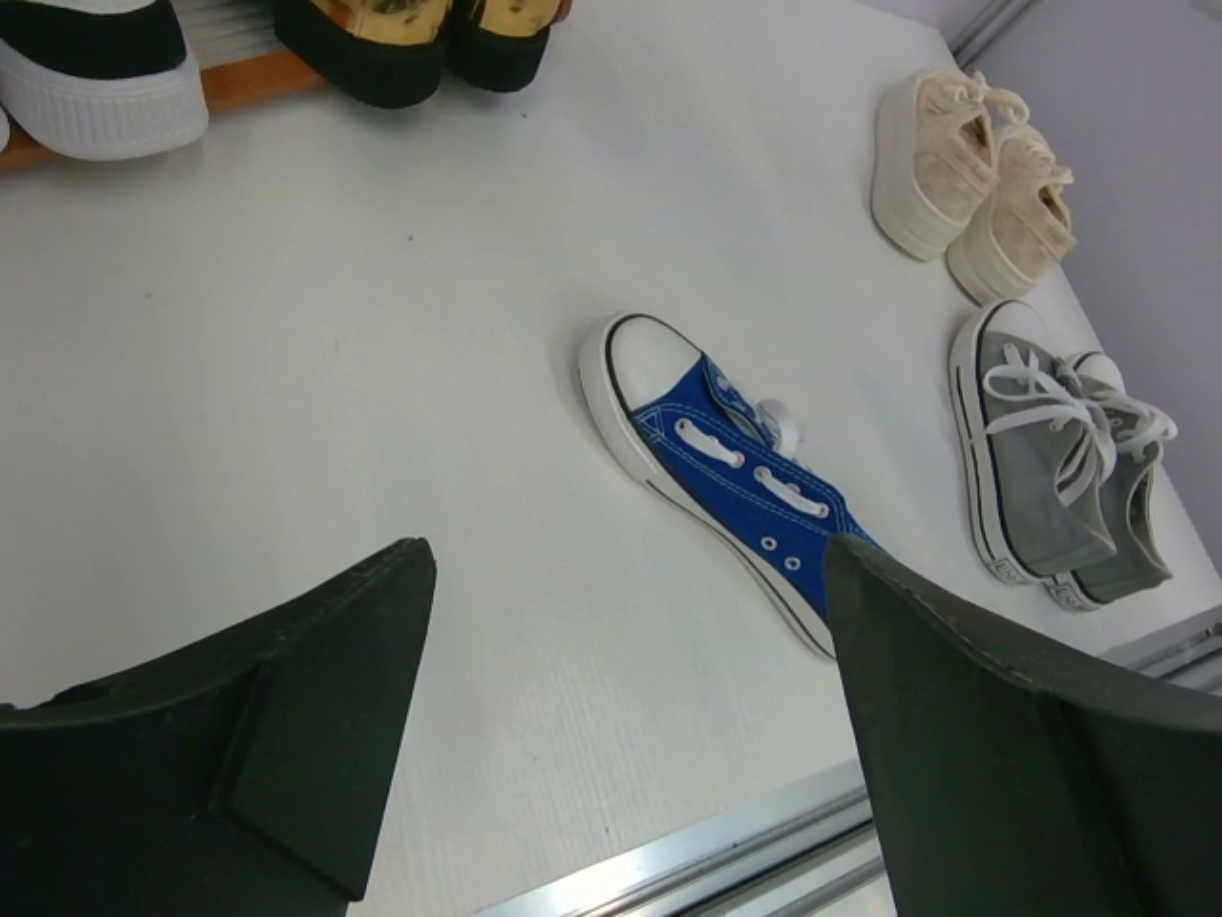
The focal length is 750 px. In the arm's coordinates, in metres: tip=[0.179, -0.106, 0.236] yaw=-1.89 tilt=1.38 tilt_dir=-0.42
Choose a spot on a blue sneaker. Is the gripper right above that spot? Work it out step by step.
Blue sneaker: pixel (711, 449)
Where the gripper would land: (402, 713)
Error right in the picture ≈ 0.133 m
Error up in the picture ≈ 0.138 m
Picture right, in the arm's axes = (cos(yaw), sin(yaw)) = (cos(-1.89), sin(-1.89)) = (-0.314, -0.949)
Picture up, in the arm's axes = (-sin(yaw), cos(yaw)) = (0.949, -0.314)
Move = error right × picture right + error up × picture up = 0.133 × (-0.314, -0.949) + 0.138 × (0.949, -0.314) = (0.089, -0.170) m
Goal = tip + move = (0.179, -0.106) + (0.089, -0.170) = (0.268, -0.276) m
Length of the move = √(0.089² + (-0.170)²) = 0.192 m
Lined up (within 0.02 m)? 0.192 ≥ 0.02, so no
